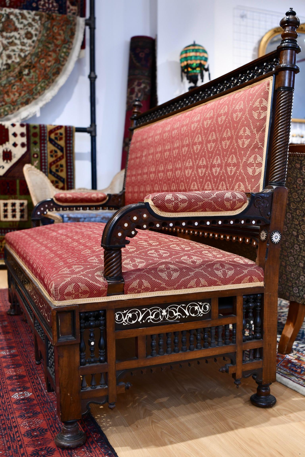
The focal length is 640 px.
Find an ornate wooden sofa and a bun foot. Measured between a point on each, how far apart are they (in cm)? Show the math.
Ornate wooden sofa: pixel (162, 269), depth ≈ 190.3 cm
Bun foot: pixel (70, 436), depth ≈ 181.8 cm
Gap in the image plane ≈ 53.7 cm
Depth gap = 190.3 − 181.8 = 8.5 cm
Distance = √(gap in the image plane² + depth gap²) = √(53.7² + 8.5²) = 54.4 cm
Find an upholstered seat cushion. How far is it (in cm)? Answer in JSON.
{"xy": [141, 264], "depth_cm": 191.3}
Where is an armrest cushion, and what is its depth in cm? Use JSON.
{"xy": [198, 202], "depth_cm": 188.7}
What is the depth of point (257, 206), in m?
1.964
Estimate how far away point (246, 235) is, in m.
2.133
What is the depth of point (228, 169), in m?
2.218
